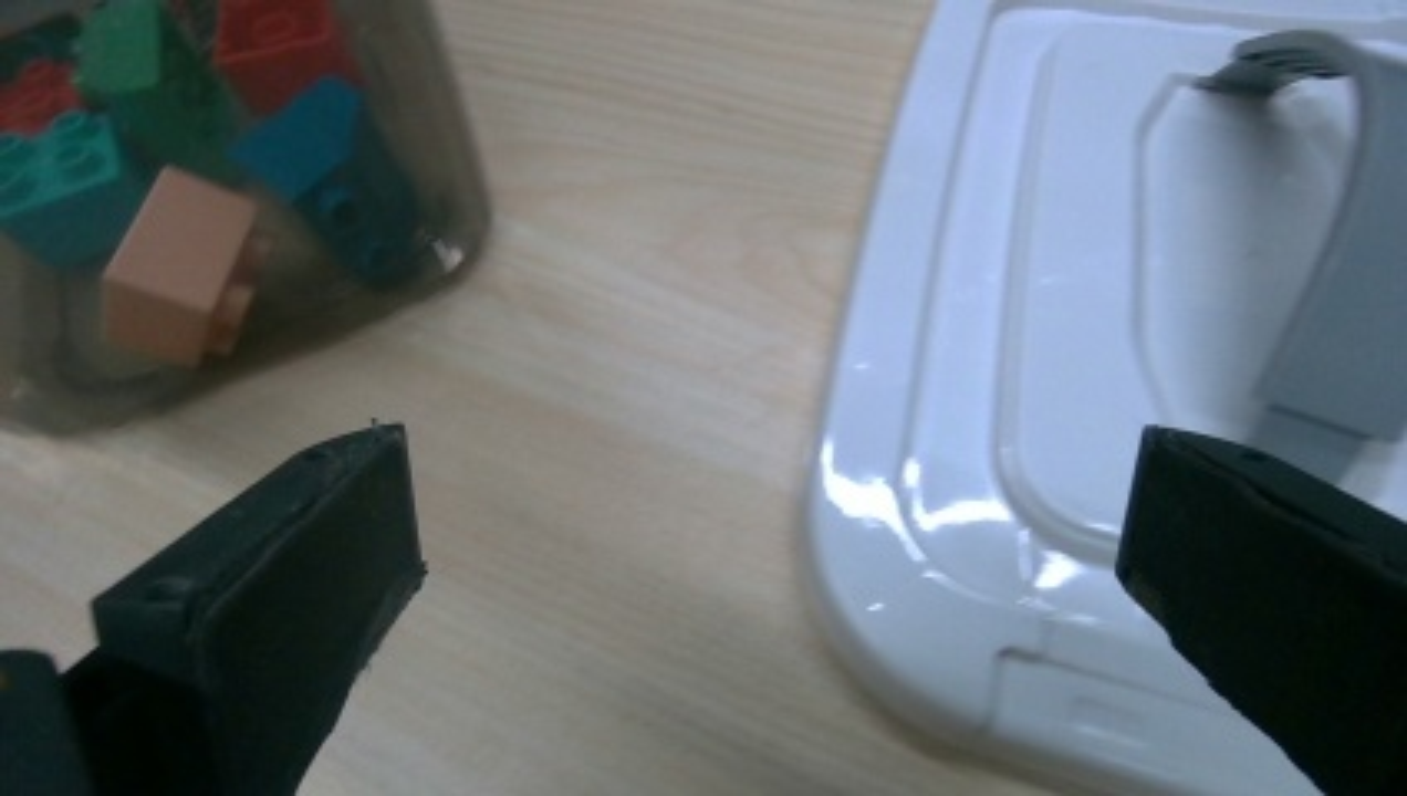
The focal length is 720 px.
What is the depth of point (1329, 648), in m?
0.061
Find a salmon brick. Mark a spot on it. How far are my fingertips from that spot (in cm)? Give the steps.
Where the fingertips would meet: pixel (759, 439), depth ~ 11.2 cm
Salmon brick: pixel (177, 270), depth ~ 16.3 cm
Forward = object depth - fingertip depth = 16.3 - 11.2 = 5.1 cm
Right of the fingertips ~ -12.8 cm
Down from the fingertips ~ -3.6 cm
Distance = sqrt(forward**2 + right**2 + down**2) = sqrt(5.1**2 + (-12.8)**2 + (-3.6)**2) = 14.2 cm
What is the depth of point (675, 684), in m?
0.137
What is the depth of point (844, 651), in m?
0.137
